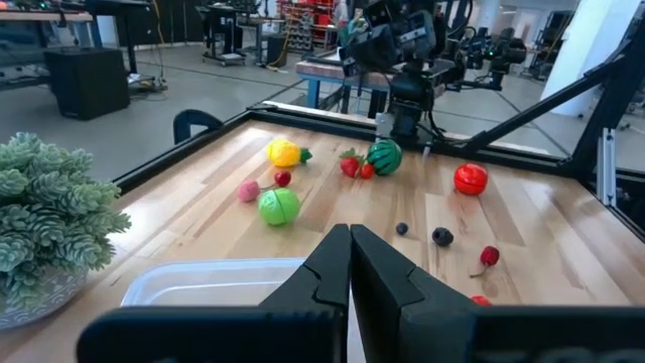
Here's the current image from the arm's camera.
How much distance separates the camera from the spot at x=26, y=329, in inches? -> 9.9 in
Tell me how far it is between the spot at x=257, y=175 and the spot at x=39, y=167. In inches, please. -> 11.9 in
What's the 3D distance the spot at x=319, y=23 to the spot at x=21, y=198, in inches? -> 184.7 in
